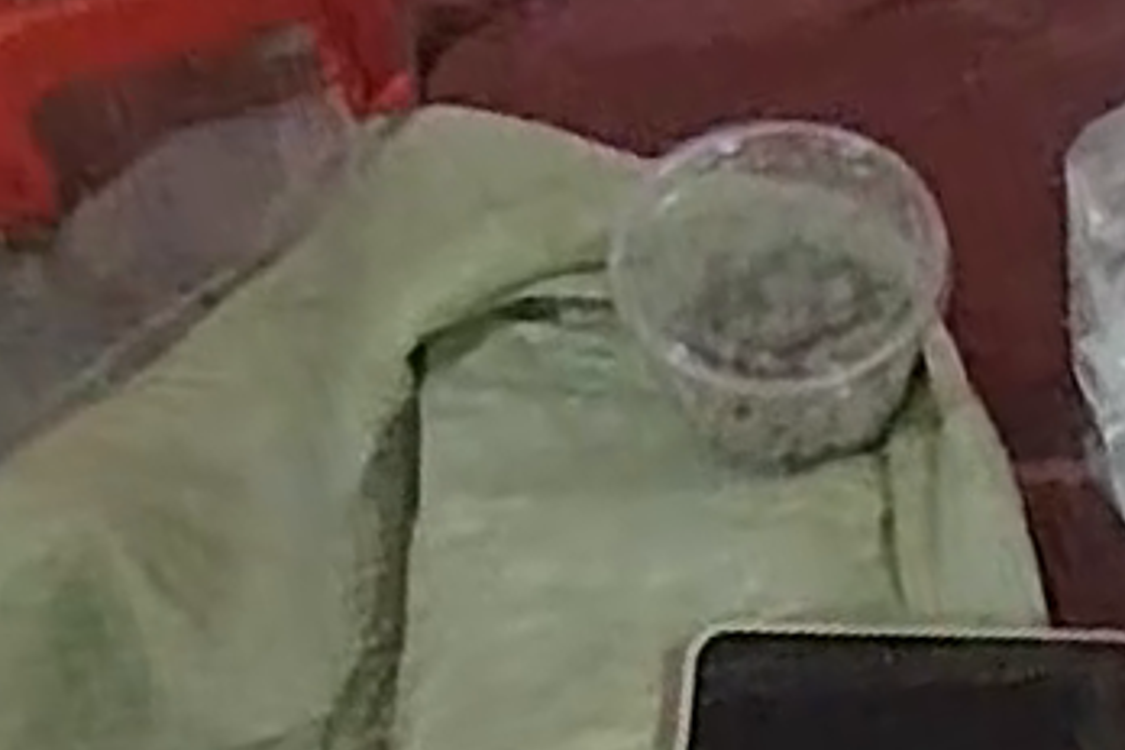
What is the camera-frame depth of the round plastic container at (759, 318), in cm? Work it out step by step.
Edges: (779, 122), (779, 470)
Physical span parallel to the image plane ~ 12.8 cm
Span in pixels = 470 - 122 = 348 px
Focal length ~ 2160 px
Depth = focal length * physical span / span in pixels = 2160 * 12.8 / 348 = 79.4 cm
